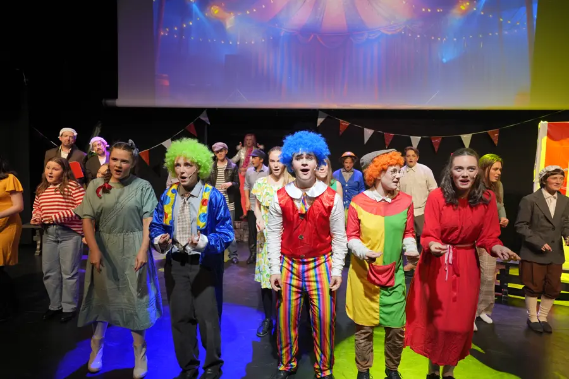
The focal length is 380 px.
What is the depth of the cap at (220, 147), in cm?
508.0
